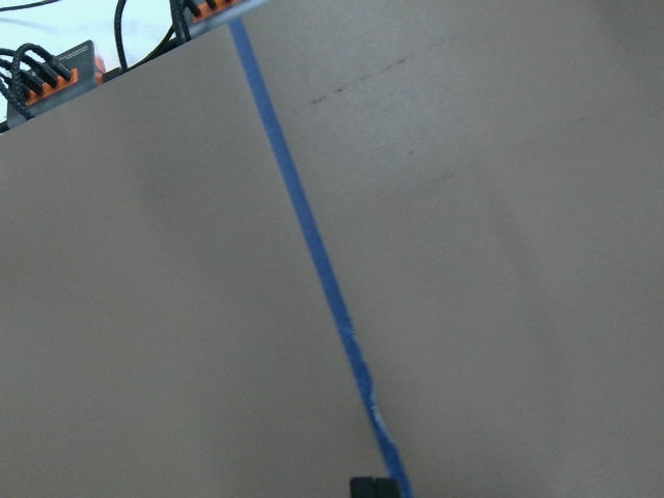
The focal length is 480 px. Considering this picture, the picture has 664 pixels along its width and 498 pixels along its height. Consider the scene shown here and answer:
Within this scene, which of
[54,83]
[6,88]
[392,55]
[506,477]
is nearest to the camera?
[506,477]

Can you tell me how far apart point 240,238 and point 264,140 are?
0.219ft

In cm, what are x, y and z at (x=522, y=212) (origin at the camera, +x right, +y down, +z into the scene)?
(11.3, -2.1, 28.6)

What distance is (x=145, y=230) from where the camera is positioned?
12.79 inches

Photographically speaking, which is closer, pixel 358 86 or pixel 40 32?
pixel 358 86

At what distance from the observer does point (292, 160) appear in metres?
0.314

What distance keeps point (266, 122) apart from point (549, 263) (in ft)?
0.649

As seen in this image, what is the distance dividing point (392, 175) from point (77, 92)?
11.57 inches

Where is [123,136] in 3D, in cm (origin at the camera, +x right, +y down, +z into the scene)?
(-14.6, -7.8, 33.5)

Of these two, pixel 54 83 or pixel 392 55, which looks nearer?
pixel 392 55

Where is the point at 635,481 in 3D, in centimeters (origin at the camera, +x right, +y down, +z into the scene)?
(16.5, 12.9, 26.1)

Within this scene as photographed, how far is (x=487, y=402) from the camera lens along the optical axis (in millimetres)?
278

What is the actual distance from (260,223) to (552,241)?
179mm

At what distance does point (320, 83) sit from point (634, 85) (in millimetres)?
190

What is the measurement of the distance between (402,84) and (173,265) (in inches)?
7.47

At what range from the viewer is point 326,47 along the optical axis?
0.317 m

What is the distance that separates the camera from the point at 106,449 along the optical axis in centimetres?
31.2

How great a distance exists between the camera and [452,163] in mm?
296

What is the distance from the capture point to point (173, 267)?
0.319 m

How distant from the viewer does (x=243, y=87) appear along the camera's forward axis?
12.78 inches

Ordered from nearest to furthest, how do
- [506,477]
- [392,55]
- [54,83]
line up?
[506,477]
[392,55]
[54,83]

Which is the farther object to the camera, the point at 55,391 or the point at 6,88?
the point at 6,88

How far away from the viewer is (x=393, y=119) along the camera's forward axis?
30.5 centimetres
